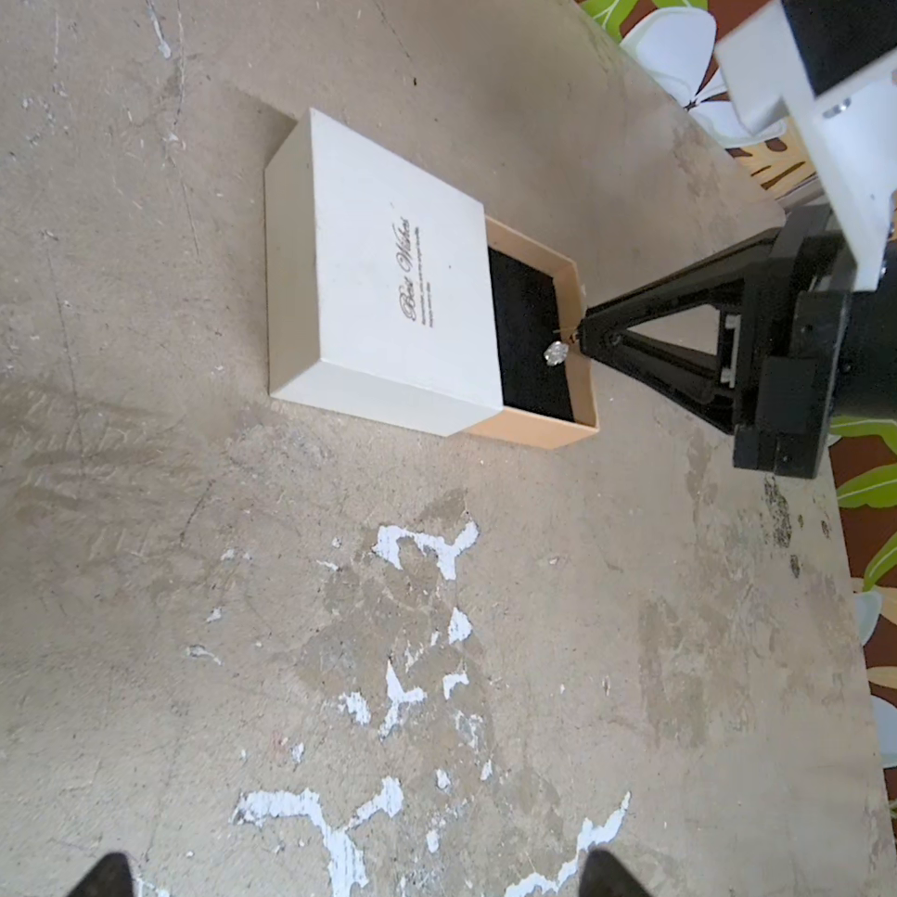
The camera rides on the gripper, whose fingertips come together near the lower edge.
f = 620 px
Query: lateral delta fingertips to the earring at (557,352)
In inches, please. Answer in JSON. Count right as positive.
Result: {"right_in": 3.8}
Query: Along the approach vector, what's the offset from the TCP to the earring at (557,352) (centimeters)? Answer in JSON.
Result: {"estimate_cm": 25.6}
